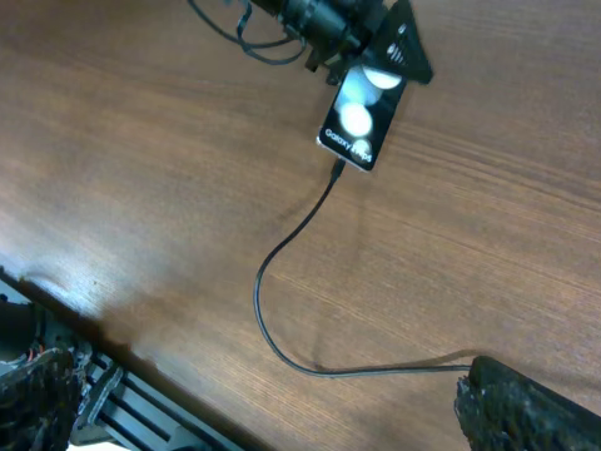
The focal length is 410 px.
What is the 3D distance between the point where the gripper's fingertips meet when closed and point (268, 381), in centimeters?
31.7

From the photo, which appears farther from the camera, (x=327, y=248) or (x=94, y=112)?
(x=94, y=112)

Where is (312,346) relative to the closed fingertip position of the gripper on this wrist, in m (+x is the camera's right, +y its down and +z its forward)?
(0.017, 0.081, 0.297)

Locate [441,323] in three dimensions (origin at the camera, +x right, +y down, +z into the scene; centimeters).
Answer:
(12.5, 8.8, 37.3)

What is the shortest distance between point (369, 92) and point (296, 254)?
0.190m

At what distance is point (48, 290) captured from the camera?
1.599ft

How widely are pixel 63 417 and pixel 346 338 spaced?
322mm

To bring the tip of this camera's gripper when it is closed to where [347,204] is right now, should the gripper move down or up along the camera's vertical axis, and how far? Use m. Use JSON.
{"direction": "up", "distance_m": 0.056}

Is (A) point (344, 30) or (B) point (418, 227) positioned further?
(B) point (418, 227)

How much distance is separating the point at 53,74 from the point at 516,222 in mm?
692

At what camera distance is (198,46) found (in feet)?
1.867

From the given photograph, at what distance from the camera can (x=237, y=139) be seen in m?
0.496

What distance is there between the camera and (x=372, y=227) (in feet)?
1.369

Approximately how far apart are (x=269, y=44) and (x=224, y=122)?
12.5cm

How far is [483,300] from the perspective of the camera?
0.372 meters

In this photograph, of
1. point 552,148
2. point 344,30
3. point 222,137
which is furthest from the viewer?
point 222,137

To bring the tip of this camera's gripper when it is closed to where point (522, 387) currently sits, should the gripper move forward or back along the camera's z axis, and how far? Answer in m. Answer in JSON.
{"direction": "back", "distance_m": 0.017}

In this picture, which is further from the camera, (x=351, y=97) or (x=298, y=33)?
(x=351, y=97)

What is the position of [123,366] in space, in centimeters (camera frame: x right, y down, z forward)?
(-18.6, 14.7, 41.2)

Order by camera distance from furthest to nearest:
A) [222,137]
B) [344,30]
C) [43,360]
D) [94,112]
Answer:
[94,112], [222,137], [344,30], [43,360]

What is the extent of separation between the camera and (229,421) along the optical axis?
0.385m

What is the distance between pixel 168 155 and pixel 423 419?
0.408 m

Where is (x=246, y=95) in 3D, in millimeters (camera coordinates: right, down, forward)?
(-71, -166, 516)

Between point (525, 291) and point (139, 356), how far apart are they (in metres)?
0.385

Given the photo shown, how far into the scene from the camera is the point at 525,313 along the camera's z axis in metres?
0.360

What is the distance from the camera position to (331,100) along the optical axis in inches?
18.96

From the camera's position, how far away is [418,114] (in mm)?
449
